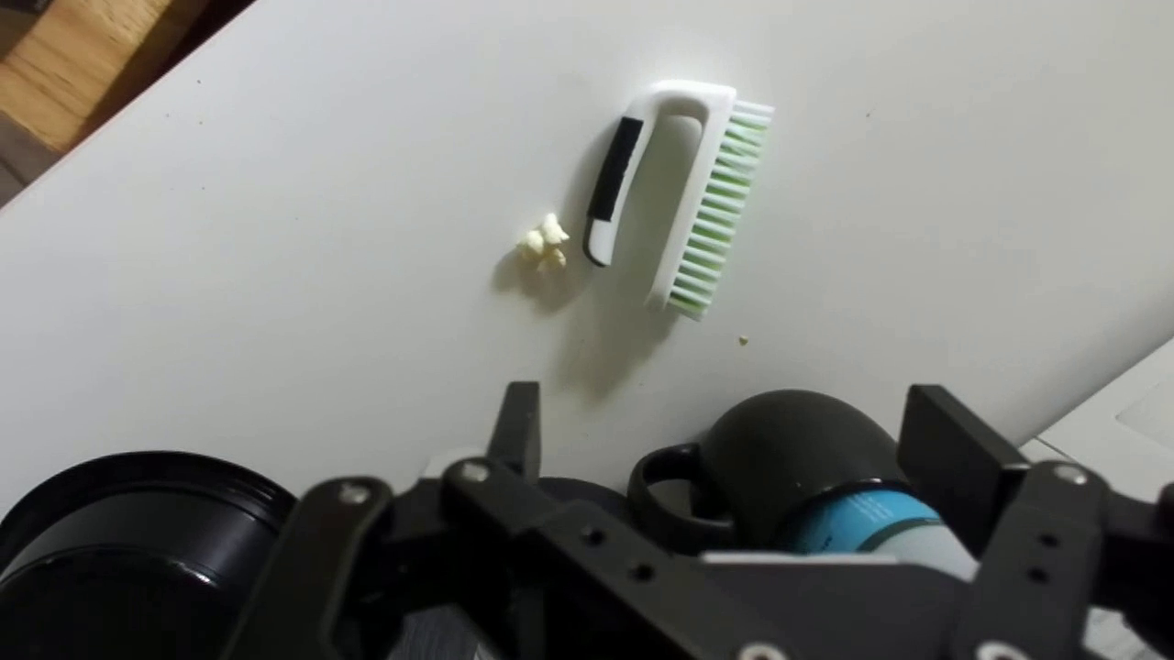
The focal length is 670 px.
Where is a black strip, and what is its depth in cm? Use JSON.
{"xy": [625, 138], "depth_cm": 30.3}
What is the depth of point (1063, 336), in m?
0.38
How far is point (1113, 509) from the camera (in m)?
0.11
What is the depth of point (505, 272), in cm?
33.0
